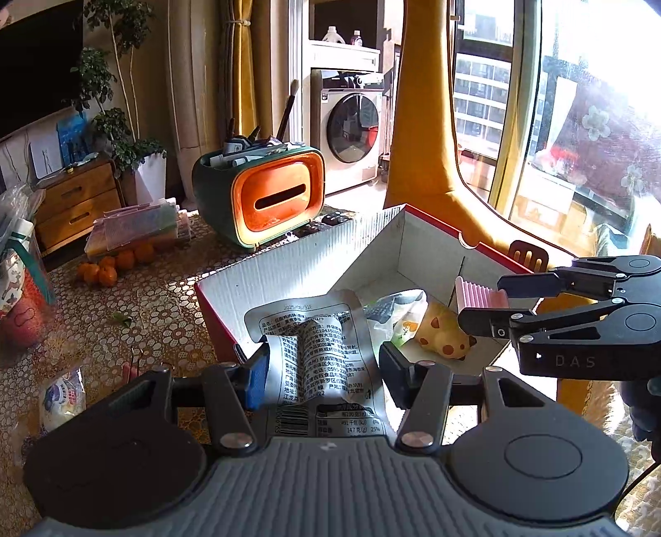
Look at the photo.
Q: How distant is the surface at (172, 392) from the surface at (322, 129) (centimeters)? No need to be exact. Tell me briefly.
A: About 184 cm apart.
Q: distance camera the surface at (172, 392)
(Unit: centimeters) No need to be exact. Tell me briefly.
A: Roughly 8 cm.
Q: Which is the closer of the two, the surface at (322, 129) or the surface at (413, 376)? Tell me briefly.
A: The closer one is the surface at (413, 376).
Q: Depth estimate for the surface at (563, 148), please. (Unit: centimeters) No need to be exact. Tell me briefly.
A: 151 cm, roughly.
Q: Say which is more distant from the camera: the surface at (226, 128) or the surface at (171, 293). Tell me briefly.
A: Looks like the surface at (226, 128).
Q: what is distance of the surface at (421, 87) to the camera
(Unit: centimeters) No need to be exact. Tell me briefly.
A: About 57 cm from the camera.
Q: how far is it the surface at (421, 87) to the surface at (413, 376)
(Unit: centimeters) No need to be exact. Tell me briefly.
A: Roughly 67 cm.
